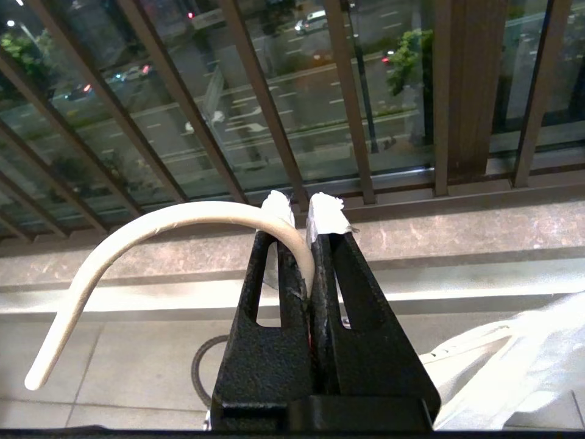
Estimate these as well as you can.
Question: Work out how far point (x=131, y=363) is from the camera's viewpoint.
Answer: 42.9 inches.

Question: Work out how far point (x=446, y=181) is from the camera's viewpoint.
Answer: 28.0 inches.

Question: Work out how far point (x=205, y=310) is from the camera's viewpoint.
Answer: 42.0 inches.

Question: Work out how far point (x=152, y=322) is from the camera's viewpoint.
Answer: 45.2 inches.

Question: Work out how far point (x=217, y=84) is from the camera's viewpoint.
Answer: 24.3 inches.

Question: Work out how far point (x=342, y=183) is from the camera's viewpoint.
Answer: 32.5 inches.

